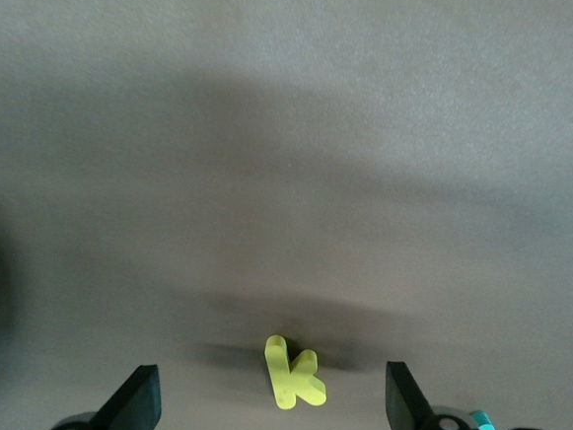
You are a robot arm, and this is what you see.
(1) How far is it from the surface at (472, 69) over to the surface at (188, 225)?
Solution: Approx. 5 in.
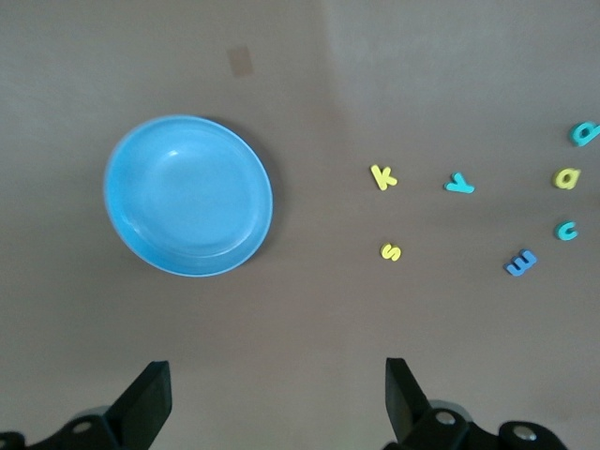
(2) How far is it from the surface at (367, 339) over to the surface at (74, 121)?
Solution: Approx. 19 in.
